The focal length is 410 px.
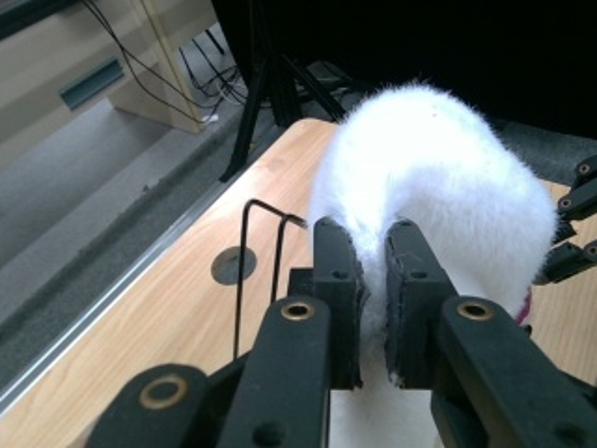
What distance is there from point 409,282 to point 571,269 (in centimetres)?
19.9

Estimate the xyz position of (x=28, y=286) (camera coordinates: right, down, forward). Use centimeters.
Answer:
(-82.1, 19.1, 127.6)

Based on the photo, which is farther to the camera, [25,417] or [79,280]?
[79,280]

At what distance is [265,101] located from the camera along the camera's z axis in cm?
168.0

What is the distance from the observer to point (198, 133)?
163.0 cm

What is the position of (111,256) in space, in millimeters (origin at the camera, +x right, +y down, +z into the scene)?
(-584, 102, 1297)

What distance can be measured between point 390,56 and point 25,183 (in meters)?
1.452

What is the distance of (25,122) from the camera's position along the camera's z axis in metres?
1.154

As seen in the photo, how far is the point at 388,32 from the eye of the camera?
1.261 metres

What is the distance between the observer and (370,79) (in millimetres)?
1451

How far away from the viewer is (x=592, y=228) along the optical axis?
376 millimetres

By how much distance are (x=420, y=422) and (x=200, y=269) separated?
36.3 centimetres

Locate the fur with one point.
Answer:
(446, 168)

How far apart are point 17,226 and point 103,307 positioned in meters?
0.574

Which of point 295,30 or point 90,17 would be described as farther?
point 295,30

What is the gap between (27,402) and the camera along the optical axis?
1.233 ft

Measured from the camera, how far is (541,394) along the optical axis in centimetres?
5.0
